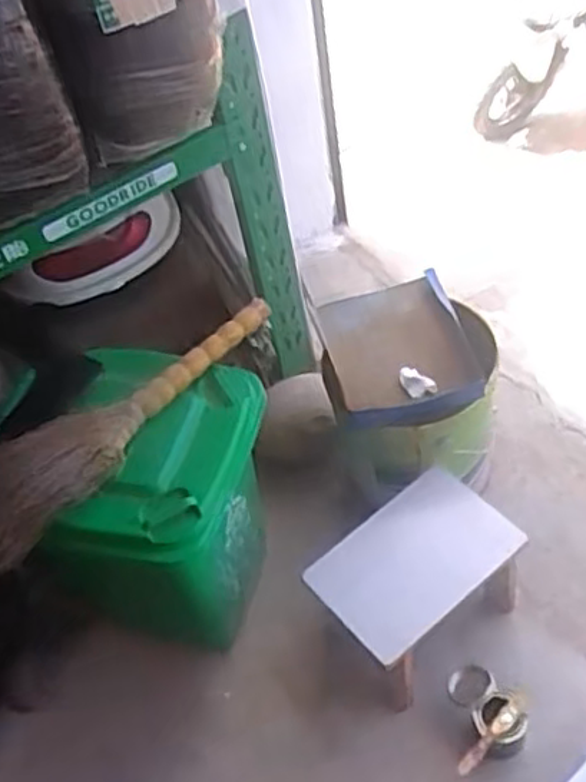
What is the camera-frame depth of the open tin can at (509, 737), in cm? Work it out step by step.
Opposite edges: (497, 691), (497, 759)
Actual span across the line of sight ≈ 10.2 cm
Span in pixels = 759 - 691 = 68 px
Focal length ≈ 860 px
Distance from the camera = focal length × actual span / span in pixels = 860 × 10.2 / 68 = 129.0 cm
